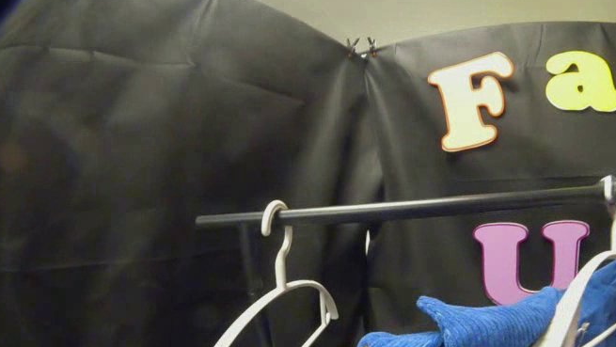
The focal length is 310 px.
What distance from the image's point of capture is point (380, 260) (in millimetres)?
868

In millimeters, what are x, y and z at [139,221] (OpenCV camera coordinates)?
(-267, 72, 412)

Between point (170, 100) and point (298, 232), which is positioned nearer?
point (170, 100)

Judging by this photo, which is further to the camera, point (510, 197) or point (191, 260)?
point (191, 260)

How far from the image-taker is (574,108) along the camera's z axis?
0.54m

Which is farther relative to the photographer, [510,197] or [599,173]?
[599,173]

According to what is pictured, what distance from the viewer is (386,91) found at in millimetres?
992

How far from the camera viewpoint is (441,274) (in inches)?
28.74

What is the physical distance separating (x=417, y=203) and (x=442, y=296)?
0.66m

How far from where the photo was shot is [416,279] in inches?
30.55

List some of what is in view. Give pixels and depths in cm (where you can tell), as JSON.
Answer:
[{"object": "black rail", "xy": [438, 206], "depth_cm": 23.1}, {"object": "blue ribbed garment", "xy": [495, 332]}, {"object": "white hanger", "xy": [569, 319]}]

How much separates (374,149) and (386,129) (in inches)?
3.52

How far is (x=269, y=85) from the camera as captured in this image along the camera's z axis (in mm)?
709

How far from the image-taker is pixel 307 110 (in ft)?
2.57

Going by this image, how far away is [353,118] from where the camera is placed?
93.3 centimetres

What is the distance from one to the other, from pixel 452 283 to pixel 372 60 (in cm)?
94.0

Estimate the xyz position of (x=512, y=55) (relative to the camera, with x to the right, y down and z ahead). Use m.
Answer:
(0.580, -0.438, 0.697)

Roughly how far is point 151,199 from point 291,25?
698 mm
